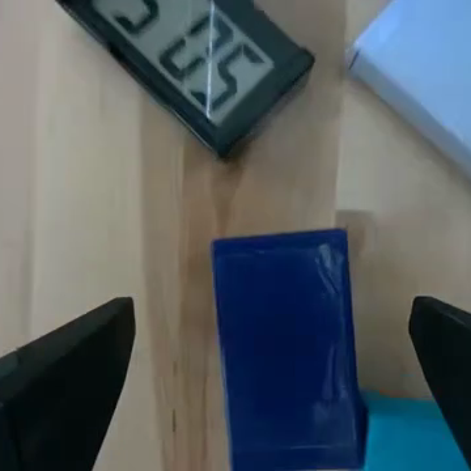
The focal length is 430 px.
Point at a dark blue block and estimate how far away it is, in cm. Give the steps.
Pixel: (283, 295)
Edges: (222, 360), (354, 347)
Span in the image = √((354 − 222)² + (360 − 347)²) = 133 px
Real span ≈ 3.1 cm
Distance = focal length × real span / span in the image = 430 × 3.1 / 133 = 10.0 cm
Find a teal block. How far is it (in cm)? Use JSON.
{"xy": [411, 445], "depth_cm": 10.6}
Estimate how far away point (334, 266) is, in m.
0.099
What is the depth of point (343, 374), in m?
0.099
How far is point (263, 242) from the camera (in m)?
0.101
